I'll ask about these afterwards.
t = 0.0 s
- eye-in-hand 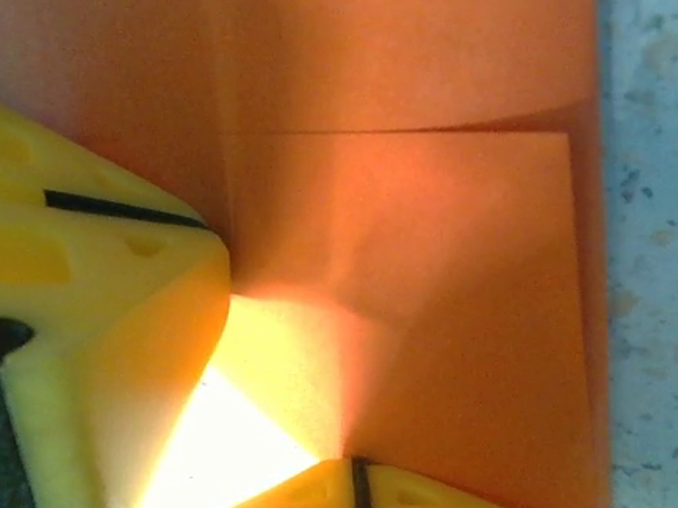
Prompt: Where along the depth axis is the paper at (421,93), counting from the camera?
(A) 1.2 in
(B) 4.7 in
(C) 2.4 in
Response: (C)

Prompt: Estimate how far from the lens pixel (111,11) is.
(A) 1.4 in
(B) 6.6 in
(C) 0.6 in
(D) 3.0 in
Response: (D)

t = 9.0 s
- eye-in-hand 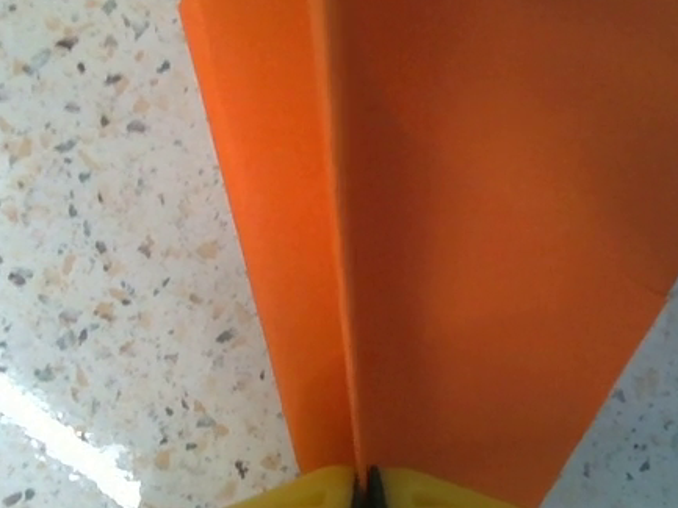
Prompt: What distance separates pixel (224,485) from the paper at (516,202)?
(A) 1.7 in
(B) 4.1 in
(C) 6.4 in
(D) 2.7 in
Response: (D)

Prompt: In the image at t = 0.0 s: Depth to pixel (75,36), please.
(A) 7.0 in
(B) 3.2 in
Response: (B)

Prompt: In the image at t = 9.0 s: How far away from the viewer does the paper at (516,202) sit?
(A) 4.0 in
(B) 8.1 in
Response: (A)

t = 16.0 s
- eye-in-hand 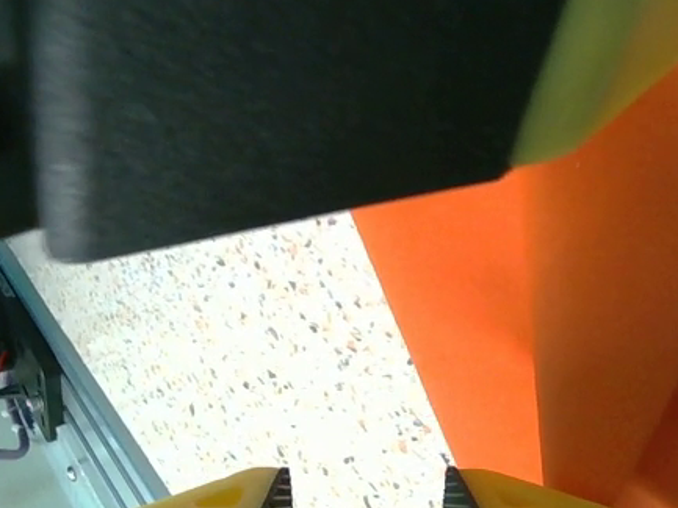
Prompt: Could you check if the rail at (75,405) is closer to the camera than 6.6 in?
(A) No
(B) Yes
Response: (A)

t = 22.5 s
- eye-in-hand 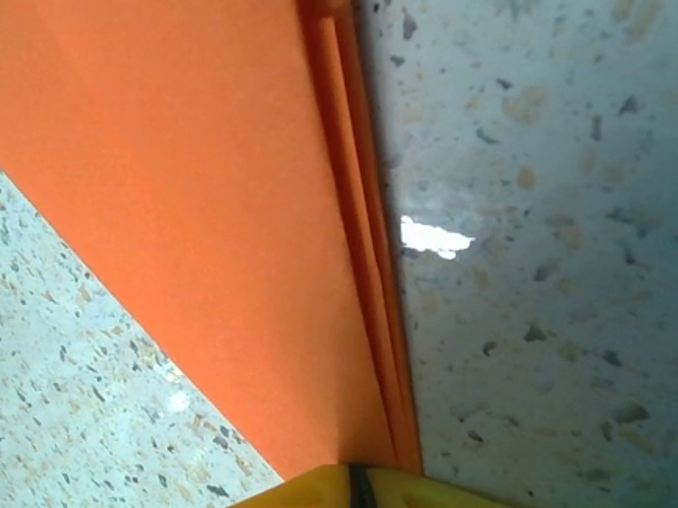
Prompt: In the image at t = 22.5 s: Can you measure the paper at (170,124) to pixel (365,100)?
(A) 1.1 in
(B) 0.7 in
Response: (A)

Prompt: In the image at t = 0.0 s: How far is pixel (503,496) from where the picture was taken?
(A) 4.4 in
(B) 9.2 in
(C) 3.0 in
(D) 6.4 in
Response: (C)

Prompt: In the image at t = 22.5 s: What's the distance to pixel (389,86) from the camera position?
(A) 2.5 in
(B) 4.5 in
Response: (A)

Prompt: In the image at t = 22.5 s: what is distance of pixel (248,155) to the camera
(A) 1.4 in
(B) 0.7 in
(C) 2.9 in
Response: (C)

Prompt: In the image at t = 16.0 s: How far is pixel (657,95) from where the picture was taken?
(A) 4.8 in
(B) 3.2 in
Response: (B)

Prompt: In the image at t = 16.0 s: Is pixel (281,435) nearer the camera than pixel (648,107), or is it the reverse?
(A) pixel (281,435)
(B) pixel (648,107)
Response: (B)

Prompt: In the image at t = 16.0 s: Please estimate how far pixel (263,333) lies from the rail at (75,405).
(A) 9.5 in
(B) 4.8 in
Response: (A)

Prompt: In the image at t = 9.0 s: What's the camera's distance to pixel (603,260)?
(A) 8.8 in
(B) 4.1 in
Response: (B)

